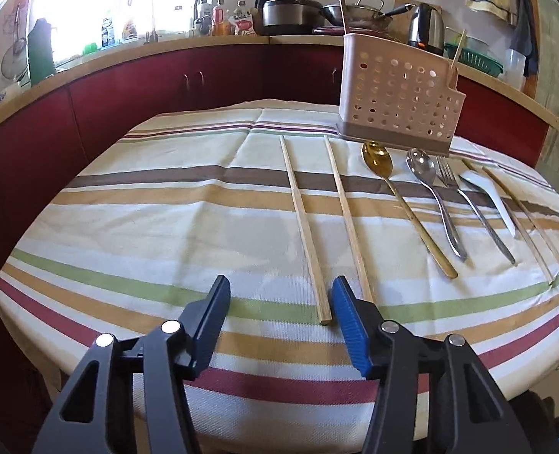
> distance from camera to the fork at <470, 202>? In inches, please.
It's 7.7 in away.
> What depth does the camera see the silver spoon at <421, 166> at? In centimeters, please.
Close to 22.6 cm.
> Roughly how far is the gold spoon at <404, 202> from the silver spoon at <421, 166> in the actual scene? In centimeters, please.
approx 7.4 cm
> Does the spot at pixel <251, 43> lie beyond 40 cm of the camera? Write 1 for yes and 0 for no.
1
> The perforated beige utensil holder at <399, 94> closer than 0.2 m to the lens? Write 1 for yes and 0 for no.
0
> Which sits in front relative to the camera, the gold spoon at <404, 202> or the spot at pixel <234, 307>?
The spot at pixel <234, 307>, it seems.
